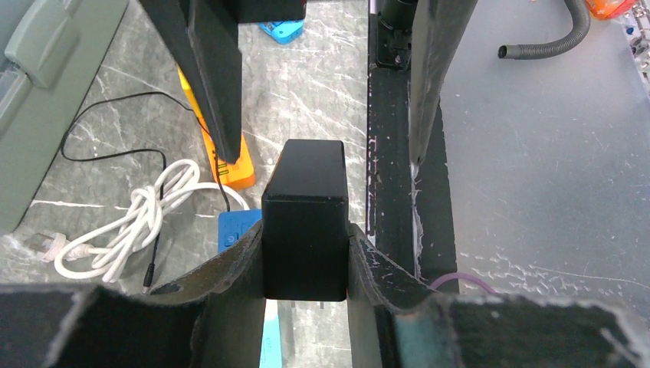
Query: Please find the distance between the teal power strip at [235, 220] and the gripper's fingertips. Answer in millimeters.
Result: The gap is 197 mm.
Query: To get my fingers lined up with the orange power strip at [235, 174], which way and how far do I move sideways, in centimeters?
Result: Estimate: 10.5 cm left.
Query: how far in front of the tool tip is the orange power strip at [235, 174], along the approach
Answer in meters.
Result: 0.188 m or so.
